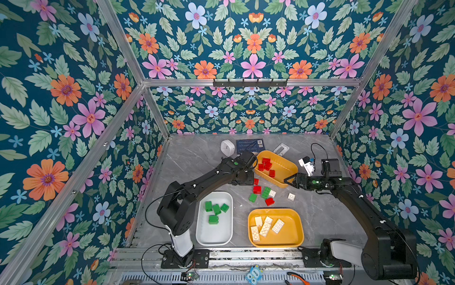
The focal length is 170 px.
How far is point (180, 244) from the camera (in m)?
0.58
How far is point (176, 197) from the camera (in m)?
0.52
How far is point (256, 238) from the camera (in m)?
0.79
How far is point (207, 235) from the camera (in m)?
0.83
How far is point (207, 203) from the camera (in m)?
0.90
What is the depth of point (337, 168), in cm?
66.6
